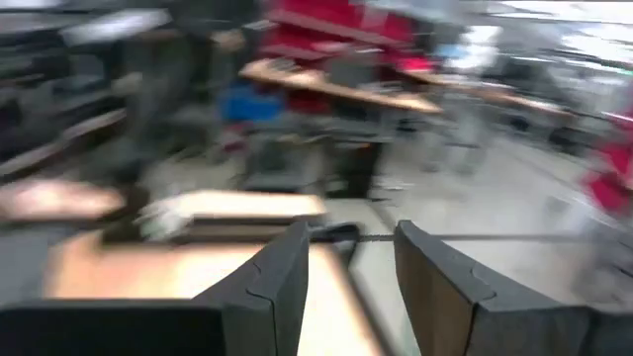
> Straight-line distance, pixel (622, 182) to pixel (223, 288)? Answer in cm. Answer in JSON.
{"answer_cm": 265}
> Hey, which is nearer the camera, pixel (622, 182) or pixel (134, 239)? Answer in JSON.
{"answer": "pixel (134, 239)"}
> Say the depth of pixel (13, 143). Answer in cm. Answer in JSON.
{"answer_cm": 27}
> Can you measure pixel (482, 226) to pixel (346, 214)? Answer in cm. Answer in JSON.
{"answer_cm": 125}
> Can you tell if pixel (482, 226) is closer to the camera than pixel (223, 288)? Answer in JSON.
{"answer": false}
